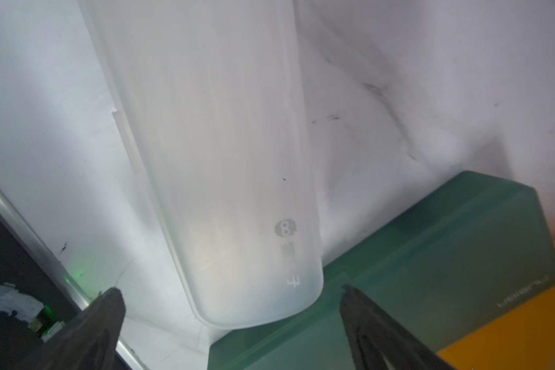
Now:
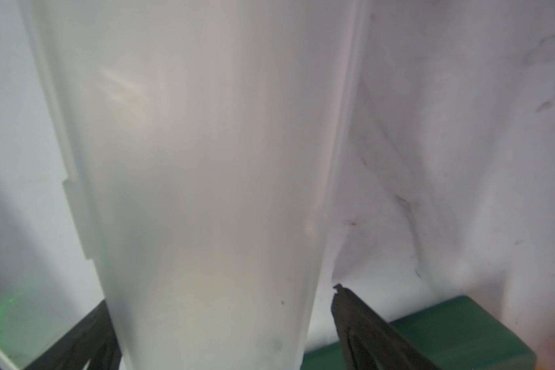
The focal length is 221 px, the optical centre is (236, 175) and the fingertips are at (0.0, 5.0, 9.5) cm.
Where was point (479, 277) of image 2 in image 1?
[473, 148]
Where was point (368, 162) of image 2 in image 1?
[331, 59]
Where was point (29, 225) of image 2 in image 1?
[93, 172]
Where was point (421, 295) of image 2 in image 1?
[422, 178]
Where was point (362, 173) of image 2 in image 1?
[328, 70]
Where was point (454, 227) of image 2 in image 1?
[427, 103]
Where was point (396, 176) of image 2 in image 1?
[358, 67]
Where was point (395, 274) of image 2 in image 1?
[390, 163]
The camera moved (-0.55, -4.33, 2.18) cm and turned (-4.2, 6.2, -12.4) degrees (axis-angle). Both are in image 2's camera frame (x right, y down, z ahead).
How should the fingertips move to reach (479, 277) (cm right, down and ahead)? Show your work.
In image 1: (473, 148)
Lens distortion: small, but non-square pixels can throw off triangulation
Depth by eye ≈ 10.8 cm
Right of the camera ≈ 11.9 cm
Down from the camera ≈ 4.7 cm
Offset = (right, down, depth) − fingertips = (11.9, 4.7, 10.8) − (0.0, 5.0, 9.5) = (11.9, -0.3, 1.3) cm
Would the fingertips close on that exact spot? no
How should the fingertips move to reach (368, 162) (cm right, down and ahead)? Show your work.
In image 1: (331, 59)
Lens distortion: small, but non-square pixels can throw off triangulation
Depth by eye ≈ 8.1 cm
Right of the camera = (x − centre x) × depth ÷ focal length = (368 − 236) × 8.1 ÷ 221 = 4.8 cm
Down from the camera = (y − centre y) × depth ÷ focal length = (162 − 175) × 8.1 ÷ 221 = -0.5 cm
Offset = (right, down, depth) − fingertips = (4.8, -0.5, 8.1) − (0.0, 5.0, 9.5) = (4.8, -5.5, -1.4) cm
Would the fingertips close on that exact spot? no
